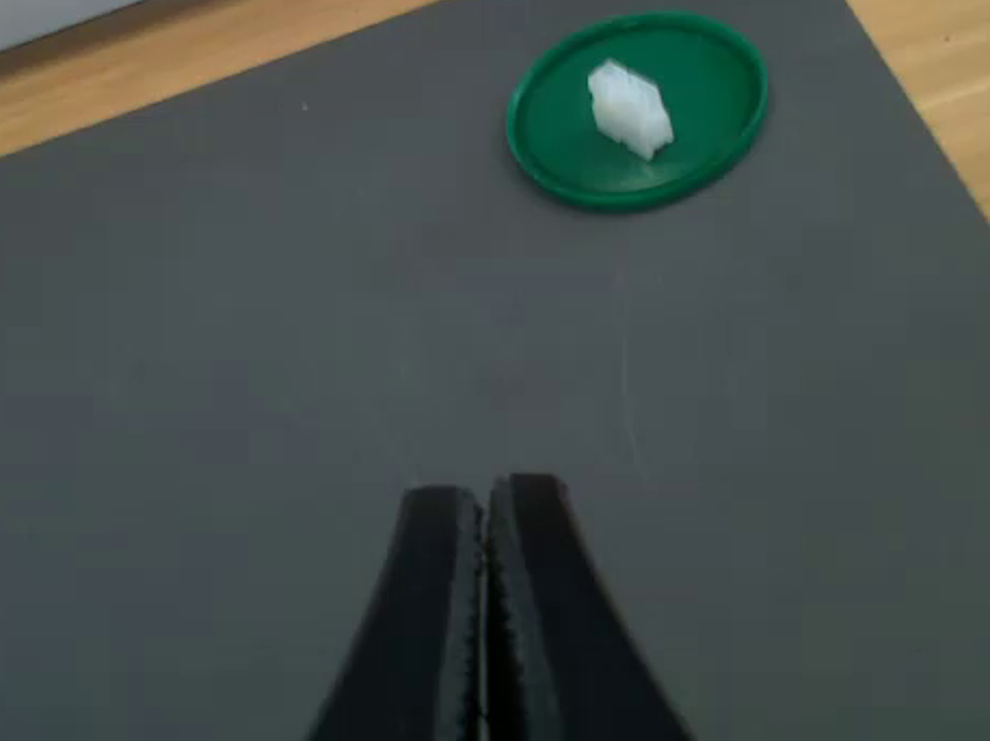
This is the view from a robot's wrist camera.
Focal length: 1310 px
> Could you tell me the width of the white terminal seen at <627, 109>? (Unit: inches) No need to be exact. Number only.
1
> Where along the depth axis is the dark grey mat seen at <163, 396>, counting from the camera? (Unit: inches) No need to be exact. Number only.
17
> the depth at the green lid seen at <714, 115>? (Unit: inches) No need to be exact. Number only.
17
